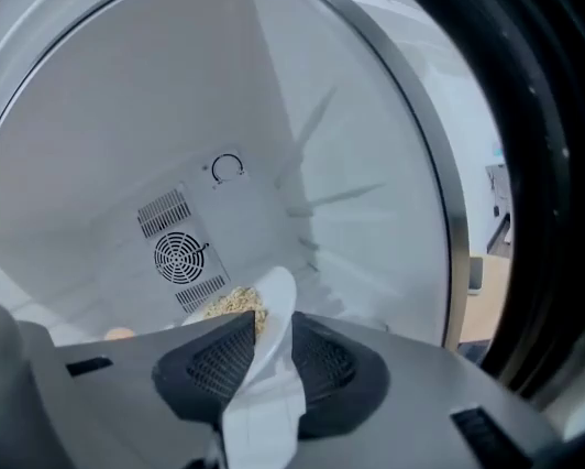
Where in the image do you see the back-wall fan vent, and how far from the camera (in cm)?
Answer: (x=177, y=258), 20.9 cm
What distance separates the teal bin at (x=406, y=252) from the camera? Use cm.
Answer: No teal bin in view, so I can't say.
